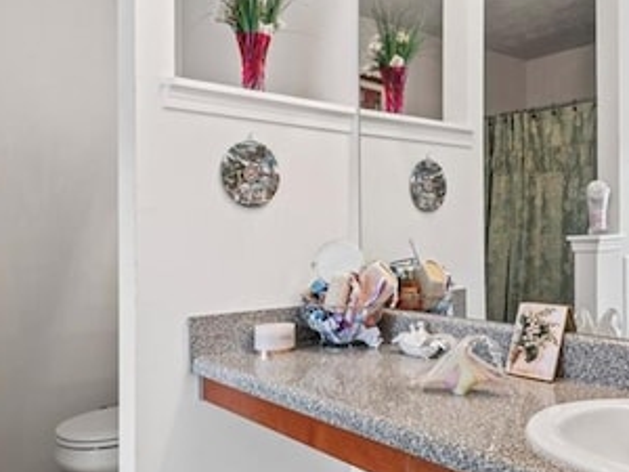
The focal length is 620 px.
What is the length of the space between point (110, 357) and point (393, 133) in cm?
178

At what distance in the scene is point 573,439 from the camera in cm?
104

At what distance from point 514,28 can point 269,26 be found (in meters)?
0.78

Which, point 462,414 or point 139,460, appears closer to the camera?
point 462,414

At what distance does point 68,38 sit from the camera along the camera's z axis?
287cm

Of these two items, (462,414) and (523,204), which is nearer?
(462,414)

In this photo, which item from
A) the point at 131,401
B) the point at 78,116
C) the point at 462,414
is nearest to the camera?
the point at 462,414

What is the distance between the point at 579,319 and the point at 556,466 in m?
0.65

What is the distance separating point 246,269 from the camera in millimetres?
1836

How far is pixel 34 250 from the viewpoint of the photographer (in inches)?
110

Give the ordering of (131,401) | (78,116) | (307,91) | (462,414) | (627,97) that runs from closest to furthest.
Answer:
(462,414) < (627,97) < (131,401) < (307,91) < (78,116)

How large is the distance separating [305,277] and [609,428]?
106 cm

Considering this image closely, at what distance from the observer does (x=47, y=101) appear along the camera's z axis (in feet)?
9.23

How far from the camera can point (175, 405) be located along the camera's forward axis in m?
1.73

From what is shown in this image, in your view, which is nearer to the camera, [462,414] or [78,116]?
[462,414]

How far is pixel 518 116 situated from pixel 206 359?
107cm

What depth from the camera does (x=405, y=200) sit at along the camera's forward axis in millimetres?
1990

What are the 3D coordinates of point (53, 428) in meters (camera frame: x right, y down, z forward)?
(-1.15, 0.85, 2.82)

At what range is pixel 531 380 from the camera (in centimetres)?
137

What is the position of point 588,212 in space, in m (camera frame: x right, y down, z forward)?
(0.66, -0.06, 1.47)

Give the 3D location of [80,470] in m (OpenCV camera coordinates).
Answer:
(-0.82, 0.83, 2.25)

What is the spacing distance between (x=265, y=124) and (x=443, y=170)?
1.83 feet

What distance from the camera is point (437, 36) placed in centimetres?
189
